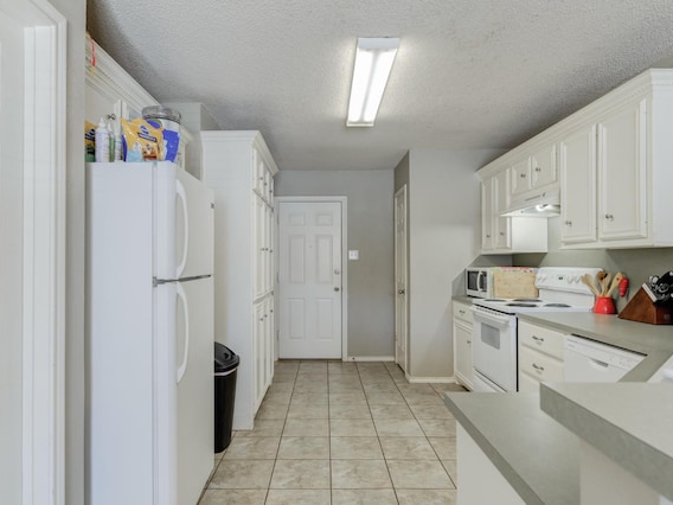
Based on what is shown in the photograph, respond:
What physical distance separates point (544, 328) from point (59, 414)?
2.46m

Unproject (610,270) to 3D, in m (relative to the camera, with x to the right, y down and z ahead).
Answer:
(1.91, 0.13, 2.70)

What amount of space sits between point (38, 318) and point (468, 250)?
11.7 feet

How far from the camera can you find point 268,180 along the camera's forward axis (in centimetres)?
364

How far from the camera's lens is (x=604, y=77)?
2431 mm

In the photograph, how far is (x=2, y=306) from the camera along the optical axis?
110 cm

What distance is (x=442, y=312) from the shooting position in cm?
386

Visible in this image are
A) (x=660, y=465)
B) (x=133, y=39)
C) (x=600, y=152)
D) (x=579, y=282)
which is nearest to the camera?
(x=660, y=465)

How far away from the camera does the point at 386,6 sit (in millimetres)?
1688

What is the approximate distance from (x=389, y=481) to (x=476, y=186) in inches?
113

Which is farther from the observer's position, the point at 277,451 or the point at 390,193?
the point at 390,193

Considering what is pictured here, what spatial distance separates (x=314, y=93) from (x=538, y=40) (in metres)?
1.32

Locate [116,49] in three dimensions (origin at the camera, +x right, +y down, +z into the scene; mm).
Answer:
(-1185, -1094, 1971)

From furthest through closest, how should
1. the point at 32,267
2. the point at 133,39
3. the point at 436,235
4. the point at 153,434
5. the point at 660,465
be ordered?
the point at 436,235, the point at 133,39, the point at 153,434, the point at 32,267, the point at 660,465

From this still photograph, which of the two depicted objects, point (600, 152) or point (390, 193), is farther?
point (390, 193)

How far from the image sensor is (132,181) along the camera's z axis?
1.49 metres

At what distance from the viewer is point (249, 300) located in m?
2.80

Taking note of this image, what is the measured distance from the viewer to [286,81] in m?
2.37

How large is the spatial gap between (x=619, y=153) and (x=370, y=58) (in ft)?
4.91

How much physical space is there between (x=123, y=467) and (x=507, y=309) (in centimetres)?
247

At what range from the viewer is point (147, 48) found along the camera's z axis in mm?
1961

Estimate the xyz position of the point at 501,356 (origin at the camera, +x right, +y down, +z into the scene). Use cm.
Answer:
(120, 76, 278)
